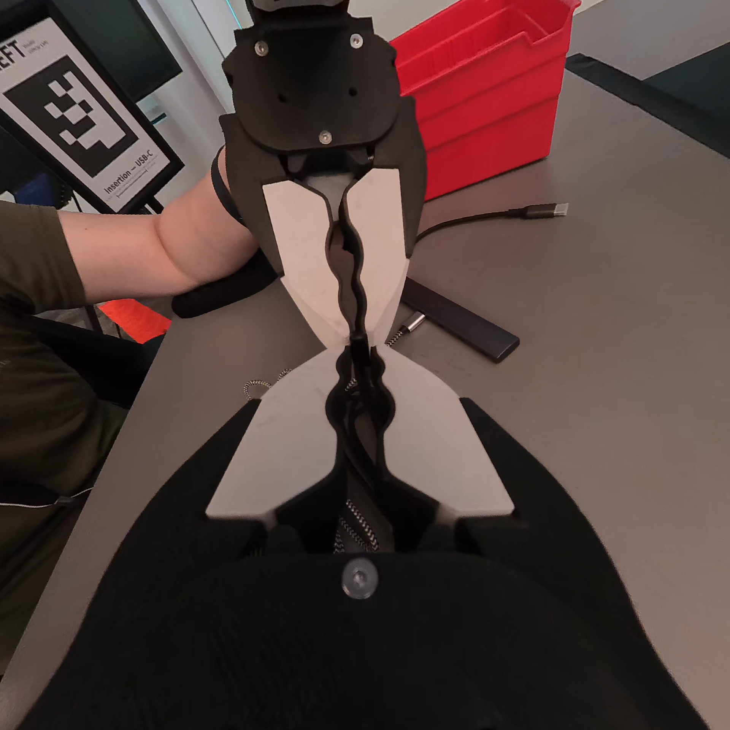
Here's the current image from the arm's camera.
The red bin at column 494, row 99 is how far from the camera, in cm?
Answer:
25.7
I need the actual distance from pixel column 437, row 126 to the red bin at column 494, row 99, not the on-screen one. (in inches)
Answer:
1.9
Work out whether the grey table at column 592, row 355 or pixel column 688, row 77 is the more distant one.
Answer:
pixel column 688, row 77
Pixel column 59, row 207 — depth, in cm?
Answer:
125.4
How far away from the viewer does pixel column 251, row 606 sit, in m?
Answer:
0.047
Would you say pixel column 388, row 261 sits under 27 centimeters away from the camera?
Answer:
Yes
